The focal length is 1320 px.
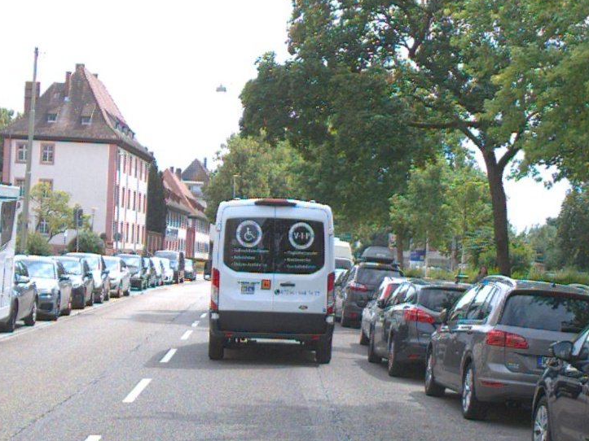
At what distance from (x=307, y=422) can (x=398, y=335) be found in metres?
7.43

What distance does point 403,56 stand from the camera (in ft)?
136

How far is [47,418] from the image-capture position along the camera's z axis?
13.0 meters

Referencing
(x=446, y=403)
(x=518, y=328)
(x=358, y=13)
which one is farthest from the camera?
(x=358, y=13)

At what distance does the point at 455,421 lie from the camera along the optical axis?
1408 cm

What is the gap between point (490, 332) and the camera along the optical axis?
14405 millimetres

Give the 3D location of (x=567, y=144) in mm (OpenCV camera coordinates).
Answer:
(5437, -1437, 26307)

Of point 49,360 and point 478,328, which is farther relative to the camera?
point 49,360

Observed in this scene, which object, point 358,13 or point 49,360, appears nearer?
point 49,360

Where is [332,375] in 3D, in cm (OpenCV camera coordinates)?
(54, 210, 1857)

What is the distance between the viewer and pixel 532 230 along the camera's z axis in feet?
227

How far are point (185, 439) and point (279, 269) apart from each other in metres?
8.73

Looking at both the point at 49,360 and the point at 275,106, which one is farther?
the point at 275,106

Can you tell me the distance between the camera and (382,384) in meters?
18.1

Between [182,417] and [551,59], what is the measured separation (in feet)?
53.0

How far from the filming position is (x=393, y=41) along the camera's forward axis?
3860 centimetres

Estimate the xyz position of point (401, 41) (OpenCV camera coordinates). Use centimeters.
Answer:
(310, -493, 3827)

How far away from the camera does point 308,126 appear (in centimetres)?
4073

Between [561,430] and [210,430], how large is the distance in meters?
3.30

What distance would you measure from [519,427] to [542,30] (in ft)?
52.8

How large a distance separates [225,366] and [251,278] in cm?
137

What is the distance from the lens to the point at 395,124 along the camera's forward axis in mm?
35492

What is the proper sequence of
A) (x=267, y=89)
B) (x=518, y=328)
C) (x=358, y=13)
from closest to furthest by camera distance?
1. (x=518, y=328)
2. (x=267, y=89)
3. (x=358, y=13)
